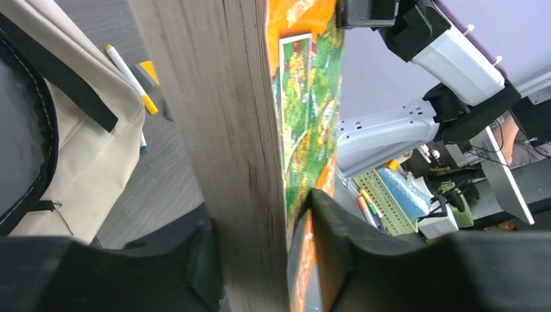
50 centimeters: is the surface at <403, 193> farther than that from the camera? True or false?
True.

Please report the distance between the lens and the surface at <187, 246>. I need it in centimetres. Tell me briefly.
About 7.4 centimeters from the camera.

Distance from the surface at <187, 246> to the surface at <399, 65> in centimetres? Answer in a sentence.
The distance is about 74.8 centimeters.

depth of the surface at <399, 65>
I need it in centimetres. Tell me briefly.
69.5 centimeters or so.

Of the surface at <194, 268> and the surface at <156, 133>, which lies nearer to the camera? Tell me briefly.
Closer: the surface at <194, 268>

